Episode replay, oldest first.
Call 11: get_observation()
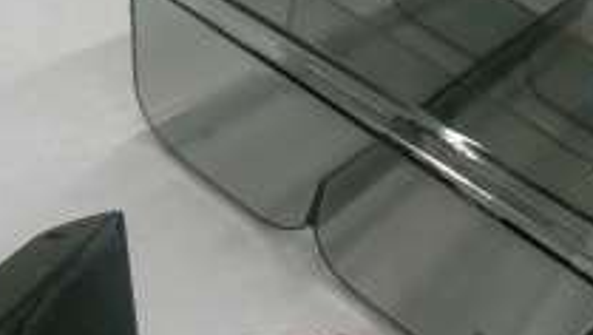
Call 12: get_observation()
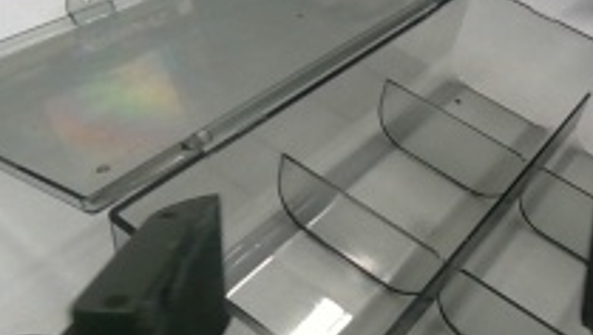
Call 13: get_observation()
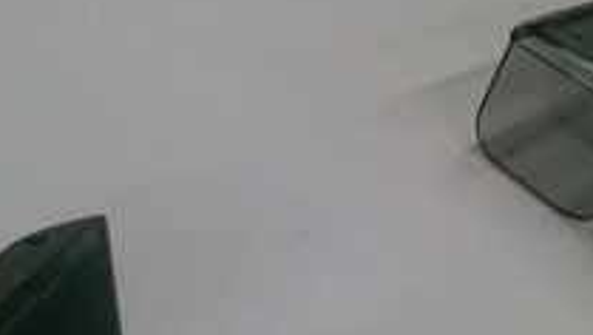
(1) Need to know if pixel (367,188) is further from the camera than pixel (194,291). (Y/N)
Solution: Y
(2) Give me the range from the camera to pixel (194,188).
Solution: 18.5 cm
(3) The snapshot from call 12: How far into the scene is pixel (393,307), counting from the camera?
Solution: 17.9 cm
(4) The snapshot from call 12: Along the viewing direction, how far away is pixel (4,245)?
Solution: 18.2 cm
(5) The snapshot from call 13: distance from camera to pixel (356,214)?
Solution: 19.2 cm
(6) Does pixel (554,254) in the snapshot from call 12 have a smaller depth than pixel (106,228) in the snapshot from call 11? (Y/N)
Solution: N
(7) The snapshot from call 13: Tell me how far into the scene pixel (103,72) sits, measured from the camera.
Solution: 22.1 cm
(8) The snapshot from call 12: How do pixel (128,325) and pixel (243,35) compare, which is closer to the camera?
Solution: pixel (128,325)
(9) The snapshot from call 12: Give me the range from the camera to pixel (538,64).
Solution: 24.6 cm
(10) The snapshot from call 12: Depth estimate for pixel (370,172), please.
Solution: 22.3 cm
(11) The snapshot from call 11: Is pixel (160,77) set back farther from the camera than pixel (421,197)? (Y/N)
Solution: Y
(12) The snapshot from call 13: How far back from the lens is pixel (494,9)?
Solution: 35.7 cm
